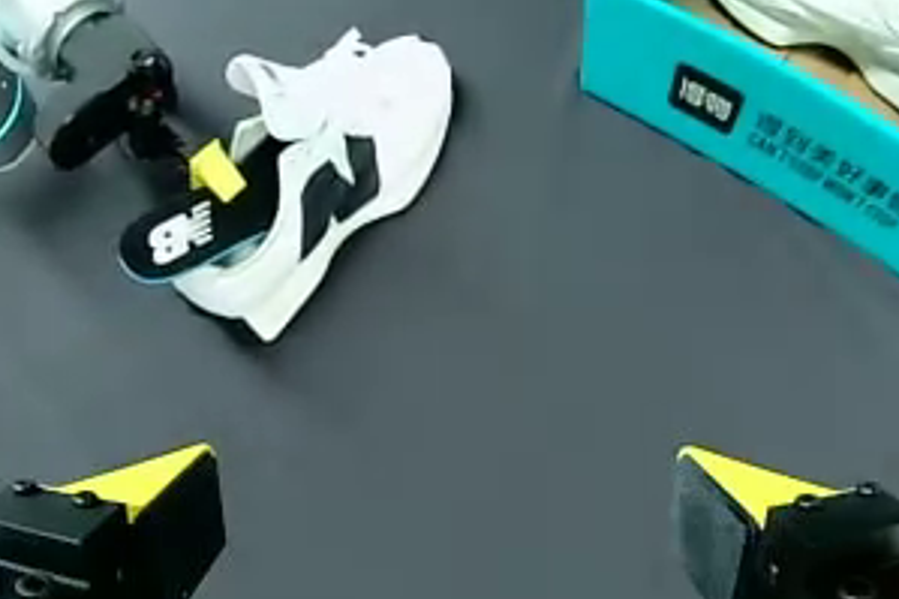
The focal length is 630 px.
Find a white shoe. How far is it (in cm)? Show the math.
Location: (359, 118)
Endpoints: (278, 335), (354, 34)
Span in pixels = sqrt((354 - 278)^2 + (335 - 34)^2) = 310 px
Physical span ≈ 24.9 cm
Distance = focal length * physical span / span in pixels = 630 * 24.9 / 310 = 50.6 cm
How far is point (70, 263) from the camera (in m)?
0.55
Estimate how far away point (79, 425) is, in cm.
48.1
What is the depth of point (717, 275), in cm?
45.6
